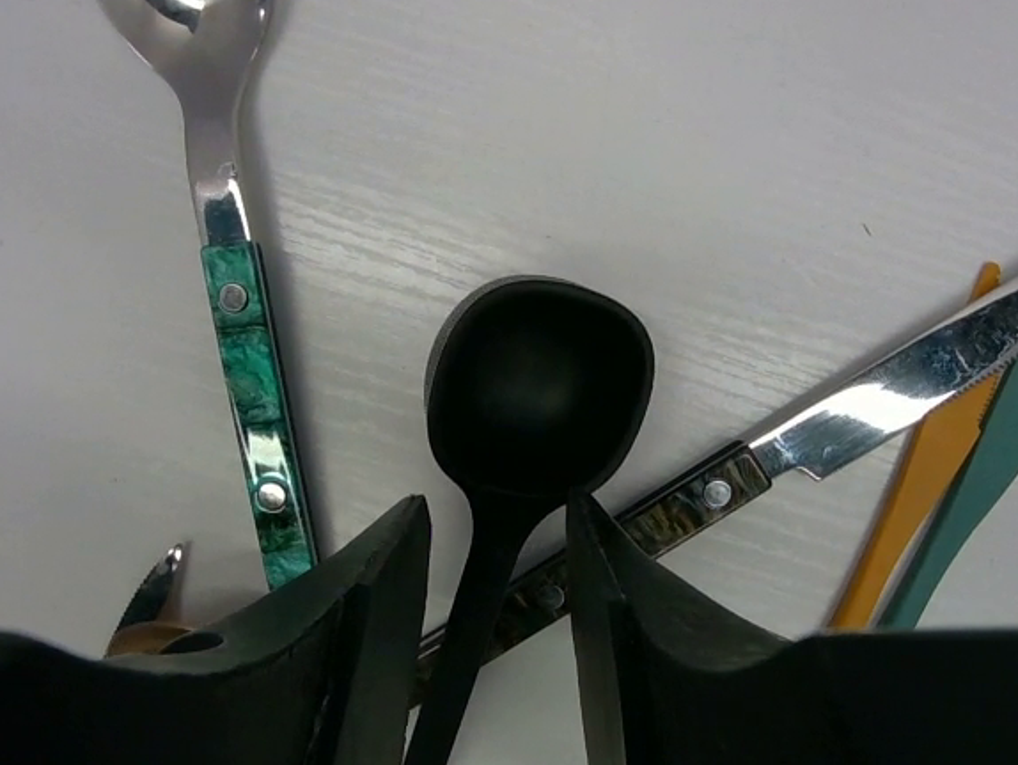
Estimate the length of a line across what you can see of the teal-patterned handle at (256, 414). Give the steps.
Physical size ≈ 1.2 cm
Edge pixels: (235, 418), (285, 409)
Size in the image = √((285 − 235)² + (418 − 409)²) = 51 px
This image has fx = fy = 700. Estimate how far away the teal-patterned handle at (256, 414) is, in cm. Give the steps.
Distance from the camera = focal length × physical size / size in the image = 700 × 1.2 / 51 = 16.5 cm
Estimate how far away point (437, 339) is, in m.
0.16
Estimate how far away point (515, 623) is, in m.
0.17
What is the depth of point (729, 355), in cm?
16.4
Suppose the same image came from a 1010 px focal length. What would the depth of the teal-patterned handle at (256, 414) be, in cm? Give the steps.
Distance from the camera = focal length × physical size / size in the image = 1010 × 1.2 / 51 = 23.8 cm
